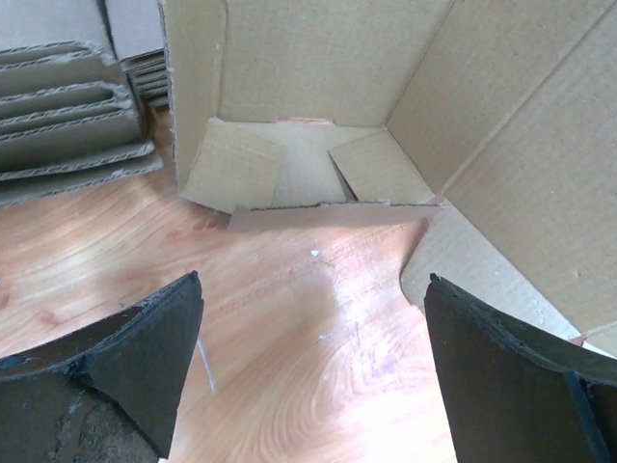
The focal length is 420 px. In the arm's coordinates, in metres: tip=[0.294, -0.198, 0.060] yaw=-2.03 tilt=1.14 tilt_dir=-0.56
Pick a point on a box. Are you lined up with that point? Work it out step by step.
Box: pixel (527, 108)
Where the gripper would land, going straight down: (290, 296)
Gap right in the picture ~ 0.075 m
Gap up in the picture ~ 0.066 m
Picture right, in the arm's axes = (cos(yaw), sin(yaw)) = (cos(-2.03), sin(-2.03)) = (-0.443, -0.896)
Picture up, in the arm's axes = (-sin(yaw), cos(yaw)) = (0.896, -0.443)
Move = gap right * picture right + gap up * picture up = 0.075 * (-0.443, -0.896) + 0.066 * (0.896, -0.443) = (0.026, -0.096) m
Goal = tip + move = (0.294, -0.198) + (0.026, -0.096) = (0.320, -0.294) m
Length of the move = sqrt(0.026**2 + (-0.096)**2) = 0.099 m
Lined up (within 0.02 m)? 0.099 >= 0.02, so no
